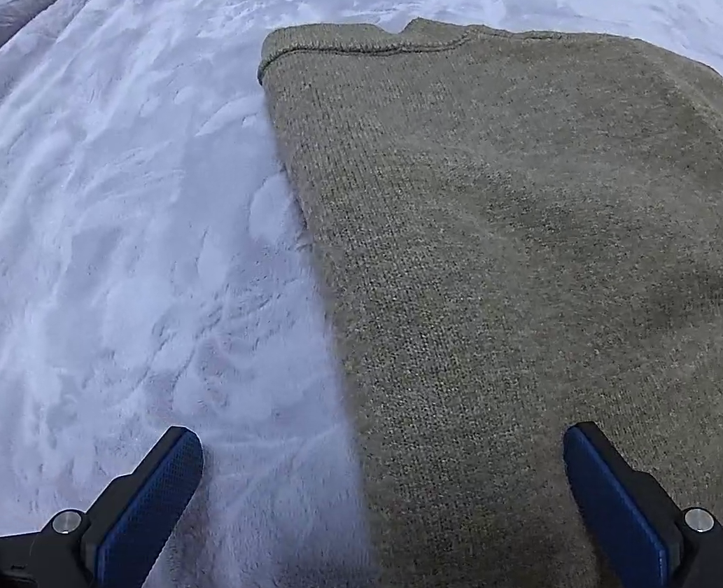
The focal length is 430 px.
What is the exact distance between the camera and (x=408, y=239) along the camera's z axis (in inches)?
4.39

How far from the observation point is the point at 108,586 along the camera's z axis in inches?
2.15

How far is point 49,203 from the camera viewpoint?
17.3 centimetres

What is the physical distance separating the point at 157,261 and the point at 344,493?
0.105 m

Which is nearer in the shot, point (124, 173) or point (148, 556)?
point (148, 556)

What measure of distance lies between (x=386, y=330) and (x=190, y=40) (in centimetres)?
22.9

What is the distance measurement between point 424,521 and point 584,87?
0.163m

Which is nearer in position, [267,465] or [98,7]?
[267,465]

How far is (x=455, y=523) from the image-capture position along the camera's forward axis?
0.281 feet

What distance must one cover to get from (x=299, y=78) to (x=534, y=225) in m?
0.106

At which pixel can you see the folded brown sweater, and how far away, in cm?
(548, 246), 11.1 cm

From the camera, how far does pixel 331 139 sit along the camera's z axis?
0.136 metres

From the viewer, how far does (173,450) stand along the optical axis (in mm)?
97

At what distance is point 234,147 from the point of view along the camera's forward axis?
169 mm

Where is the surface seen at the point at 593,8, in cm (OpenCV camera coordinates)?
(14.7, -18.7, 20.5)

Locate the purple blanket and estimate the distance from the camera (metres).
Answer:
(92,246), 0.157 metres

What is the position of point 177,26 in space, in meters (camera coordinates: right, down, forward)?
(-0.123, -0.177, 0.227)

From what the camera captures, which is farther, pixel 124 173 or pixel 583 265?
pixel 124 173

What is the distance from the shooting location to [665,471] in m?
0.085
